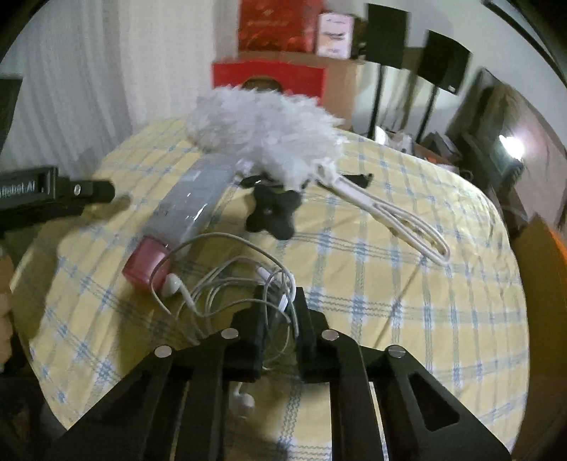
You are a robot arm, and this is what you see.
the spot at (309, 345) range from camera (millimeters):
74
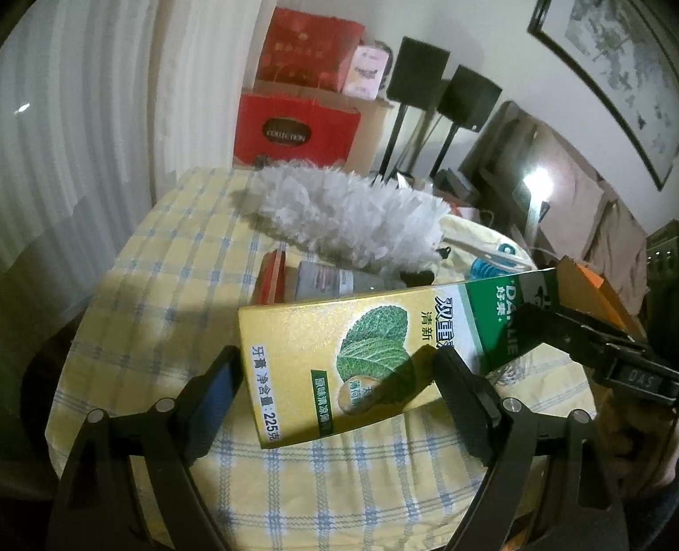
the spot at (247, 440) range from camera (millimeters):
144
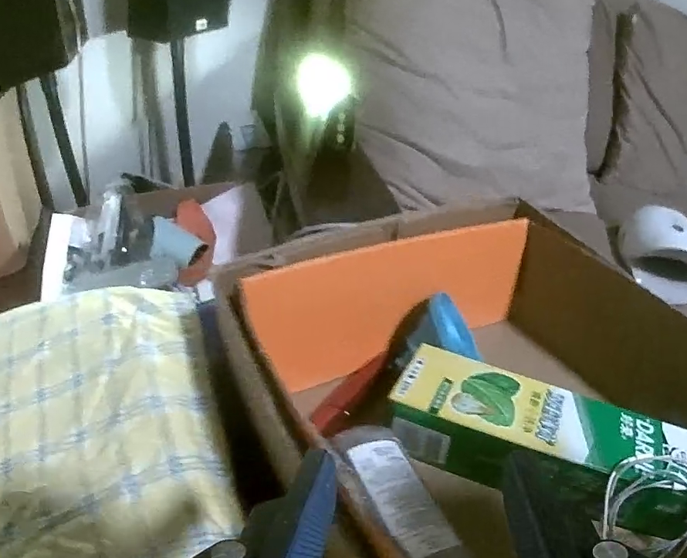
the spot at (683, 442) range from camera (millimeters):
217
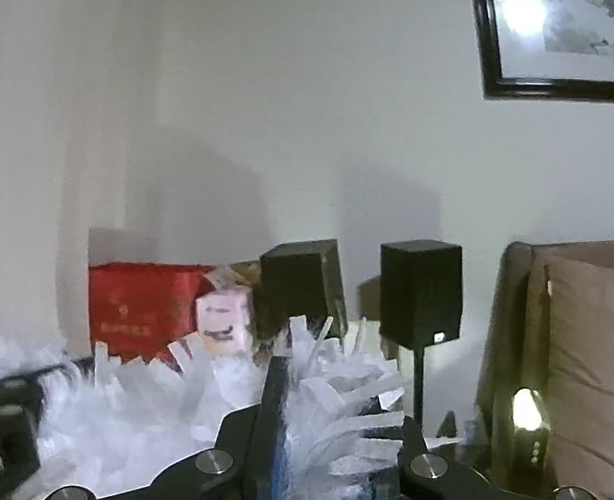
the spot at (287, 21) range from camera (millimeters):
1222
